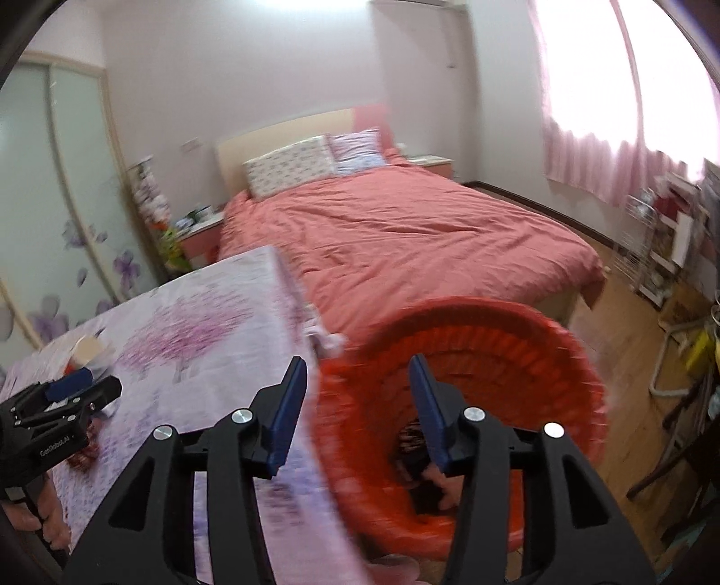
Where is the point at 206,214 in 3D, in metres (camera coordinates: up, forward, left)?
(0.641, 1.940, 1.240)

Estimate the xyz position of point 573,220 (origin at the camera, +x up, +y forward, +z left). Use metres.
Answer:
(0.641, 1.825, -1.853)

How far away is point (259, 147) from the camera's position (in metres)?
1.881

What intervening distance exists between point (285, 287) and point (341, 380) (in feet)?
0.727

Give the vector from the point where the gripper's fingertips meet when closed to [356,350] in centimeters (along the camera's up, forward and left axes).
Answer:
(-2.1, 14.8, 0.5)

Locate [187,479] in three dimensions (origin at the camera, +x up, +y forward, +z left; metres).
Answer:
(-0.055, 0.056, 0.051)

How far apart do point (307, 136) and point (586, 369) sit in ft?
7.588

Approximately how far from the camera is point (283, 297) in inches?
15.42

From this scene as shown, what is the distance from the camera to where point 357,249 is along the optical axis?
1001 mm

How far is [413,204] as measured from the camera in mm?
1312

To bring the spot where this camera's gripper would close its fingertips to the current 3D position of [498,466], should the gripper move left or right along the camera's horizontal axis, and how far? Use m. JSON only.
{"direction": "right", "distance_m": 0.033}

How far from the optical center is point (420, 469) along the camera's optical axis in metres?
0.363

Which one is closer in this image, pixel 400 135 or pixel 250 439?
pixel 250 439

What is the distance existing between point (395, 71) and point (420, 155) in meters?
0.904

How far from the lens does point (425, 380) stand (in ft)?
0.319

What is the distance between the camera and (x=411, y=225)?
110.6 cm

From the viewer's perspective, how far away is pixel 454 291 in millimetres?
700

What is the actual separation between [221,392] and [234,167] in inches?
84.63

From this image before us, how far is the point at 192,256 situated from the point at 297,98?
1.535m

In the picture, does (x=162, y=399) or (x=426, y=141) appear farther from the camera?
(x=426, y=141)

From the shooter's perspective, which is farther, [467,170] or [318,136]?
[467,170]

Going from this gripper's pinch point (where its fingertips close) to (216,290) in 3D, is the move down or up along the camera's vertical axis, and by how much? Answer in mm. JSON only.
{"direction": "up", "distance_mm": 43}

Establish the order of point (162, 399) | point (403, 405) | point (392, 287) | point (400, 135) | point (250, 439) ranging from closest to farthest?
point (250, 439) → point (162, 399) → point (403, 405) → point (392, 287) → point (400, 135)

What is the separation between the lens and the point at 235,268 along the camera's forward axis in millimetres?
470

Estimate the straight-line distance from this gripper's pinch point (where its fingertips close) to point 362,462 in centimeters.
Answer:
13.8

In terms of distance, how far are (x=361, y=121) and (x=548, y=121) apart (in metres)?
1.627

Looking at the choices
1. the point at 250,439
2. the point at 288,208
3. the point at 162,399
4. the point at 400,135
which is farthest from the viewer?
the point at 400,135
